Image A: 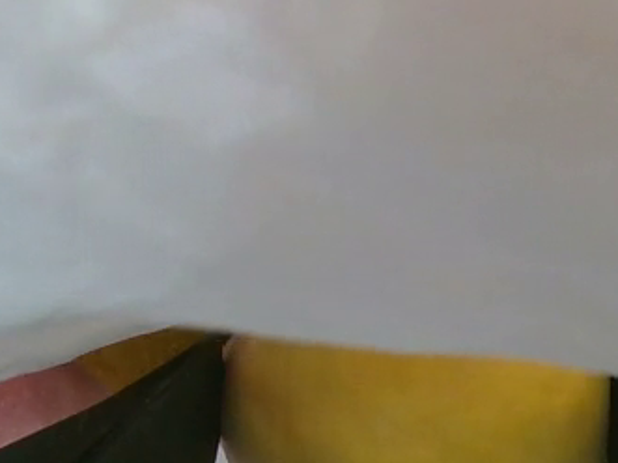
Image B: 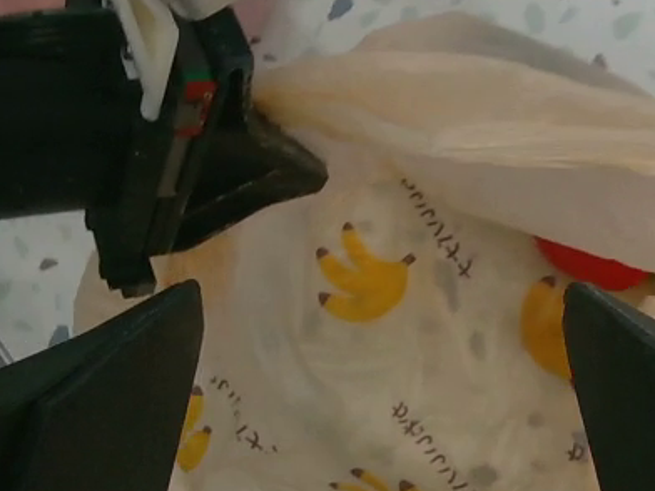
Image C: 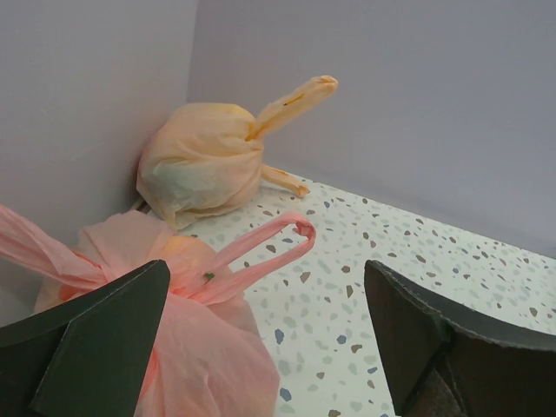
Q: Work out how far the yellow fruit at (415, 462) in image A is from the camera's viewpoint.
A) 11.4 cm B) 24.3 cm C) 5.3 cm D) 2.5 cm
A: A) 11.4 cm
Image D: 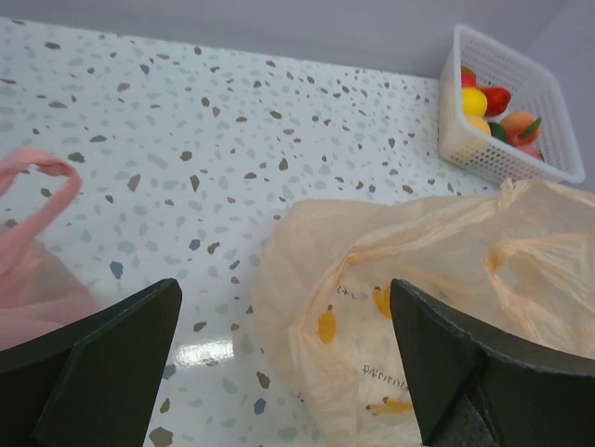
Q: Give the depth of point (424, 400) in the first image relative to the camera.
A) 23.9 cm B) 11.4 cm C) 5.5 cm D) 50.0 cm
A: B) 11.4 cm
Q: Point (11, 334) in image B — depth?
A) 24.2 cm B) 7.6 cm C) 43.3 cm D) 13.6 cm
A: C) 43.3 cm
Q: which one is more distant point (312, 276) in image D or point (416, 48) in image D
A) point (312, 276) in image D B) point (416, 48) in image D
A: B) point (416, 48) in image D
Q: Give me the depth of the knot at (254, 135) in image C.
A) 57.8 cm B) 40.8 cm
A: A) 57.8 cm
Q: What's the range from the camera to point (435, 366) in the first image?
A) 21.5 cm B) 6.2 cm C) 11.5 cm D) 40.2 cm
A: C) 11.5 cm
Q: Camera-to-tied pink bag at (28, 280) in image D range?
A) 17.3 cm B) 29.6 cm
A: B) 29.6 cm
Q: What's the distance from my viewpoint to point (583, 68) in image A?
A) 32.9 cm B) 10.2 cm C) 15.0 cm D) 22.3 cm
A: C) 15.0 cm
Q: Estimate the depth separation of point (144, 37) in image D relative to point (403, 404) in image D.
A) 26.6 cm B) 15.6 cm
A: B) 15.6 cm
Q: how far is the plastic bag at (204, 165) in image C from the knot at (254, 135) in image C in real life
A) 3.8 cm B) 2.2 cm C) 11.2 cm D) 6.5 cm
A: C) 11.2 cm
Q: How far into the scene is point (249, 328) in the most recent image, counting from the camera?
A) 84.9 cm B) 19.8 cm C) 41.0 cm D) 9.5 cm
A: C) 41.0 cm
